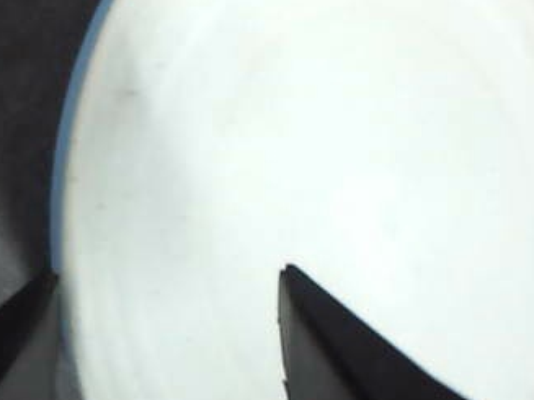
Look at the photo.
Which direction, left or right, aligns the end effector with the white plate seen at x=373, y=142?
Right.
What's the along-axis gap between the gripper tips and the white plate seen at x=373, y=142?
8.3 centimeters.
